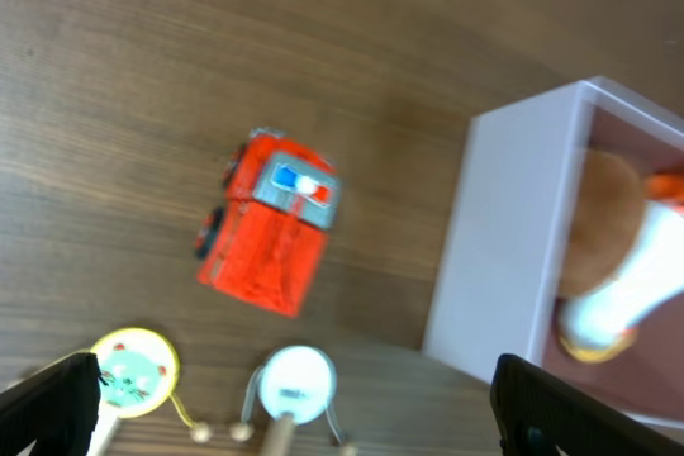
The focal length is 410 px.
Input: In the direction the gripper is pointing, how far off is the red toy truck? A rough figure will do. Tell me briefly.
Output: 11 cm from the fingertips.
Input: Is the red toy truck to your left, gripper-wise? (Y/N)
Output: Y
